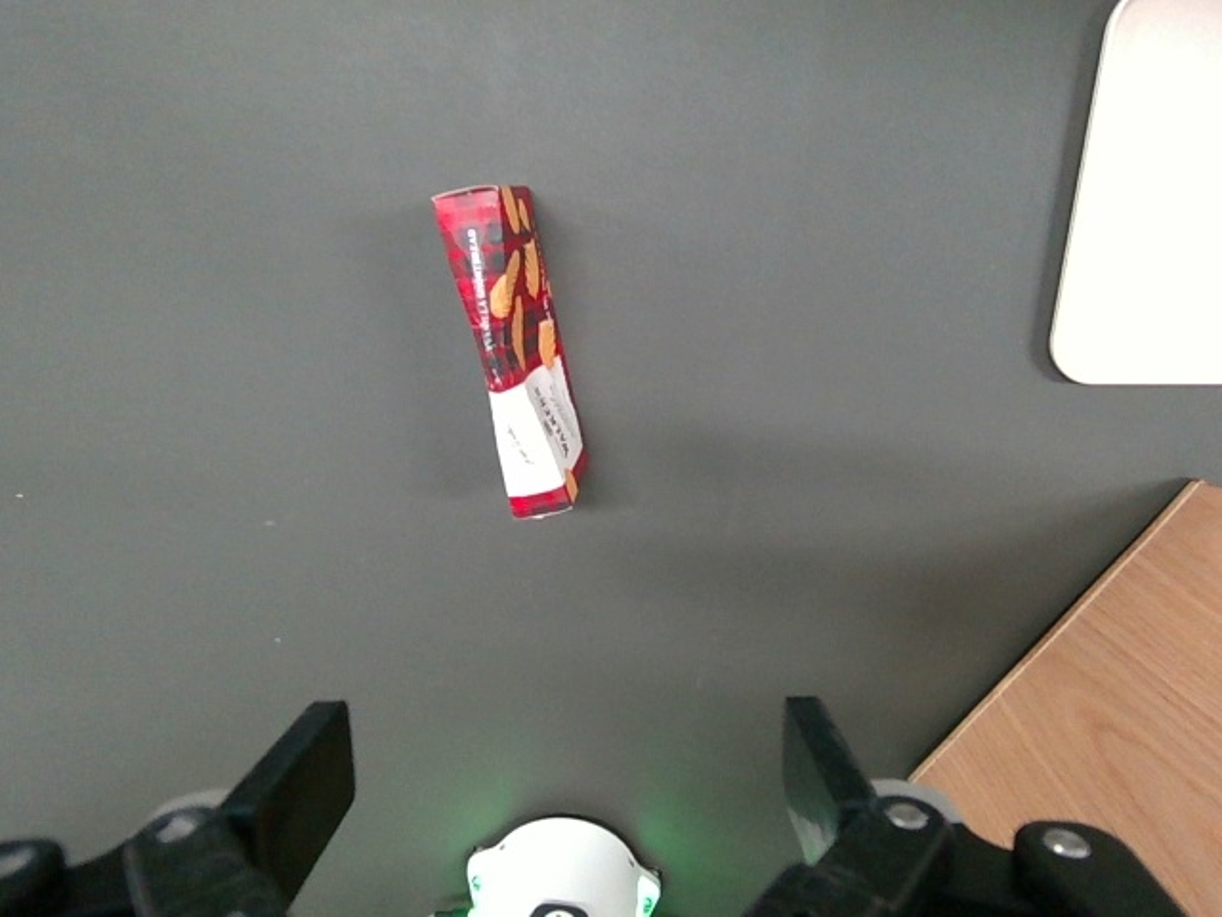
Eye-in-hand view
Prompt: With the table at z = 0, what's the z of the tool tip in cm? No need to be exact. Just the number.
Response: 42

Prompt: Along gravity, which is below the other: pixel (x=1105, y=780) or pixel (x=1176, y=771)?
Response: pixel (x=1105, y=780)

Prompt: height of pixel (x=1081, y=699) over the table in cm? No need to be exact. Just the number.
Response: 8

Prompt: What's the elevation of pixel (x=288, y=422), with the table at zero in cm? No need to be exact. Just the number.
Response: 0

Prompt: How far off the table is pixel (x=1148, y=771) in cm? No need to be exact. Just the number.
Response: 16

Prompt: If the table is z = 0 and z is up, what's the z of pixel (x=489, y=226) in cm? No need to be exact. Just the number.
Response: 10

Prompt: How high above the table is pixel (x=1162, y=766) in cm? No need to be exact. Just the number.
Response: 16

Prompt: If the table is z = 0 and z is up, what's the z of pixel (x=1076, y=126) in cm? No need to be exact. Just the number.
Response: 0

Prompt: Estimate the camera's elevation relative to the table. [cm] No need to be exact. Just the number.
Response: 56

